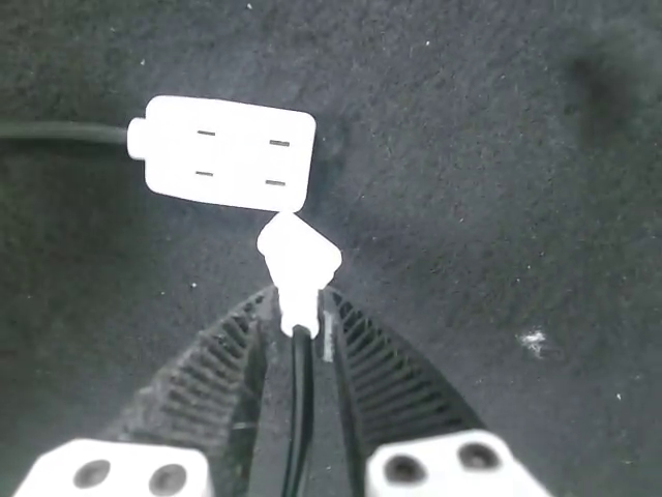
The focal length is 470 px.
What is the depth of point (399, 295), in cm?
17.4
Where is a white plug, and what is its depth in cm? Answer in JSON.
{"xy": [223, 152], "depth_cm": 14.1}
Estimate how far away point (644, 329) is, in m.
0.182
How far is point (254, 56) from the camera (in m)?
0.152
